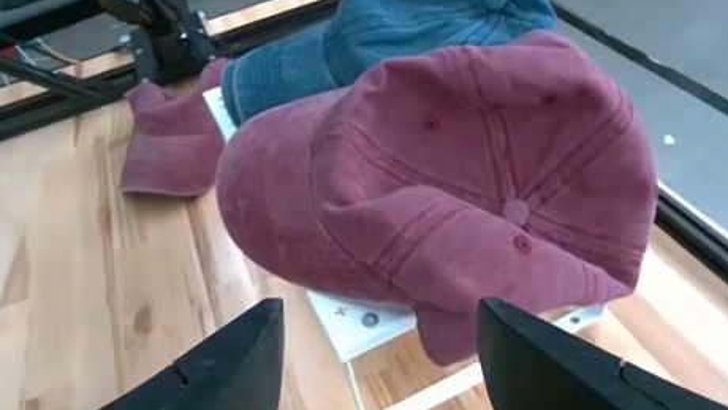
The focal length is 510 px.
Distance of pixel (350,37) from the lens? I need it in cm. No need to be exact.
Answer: 37 cm
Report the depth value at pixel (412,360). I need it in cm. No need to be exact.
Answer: 41 cm
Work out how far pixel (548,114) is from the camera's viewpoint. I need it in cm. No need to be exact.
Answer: 28 cm
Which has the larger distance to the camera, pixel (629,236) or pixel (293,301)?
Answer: pixel (293,301)
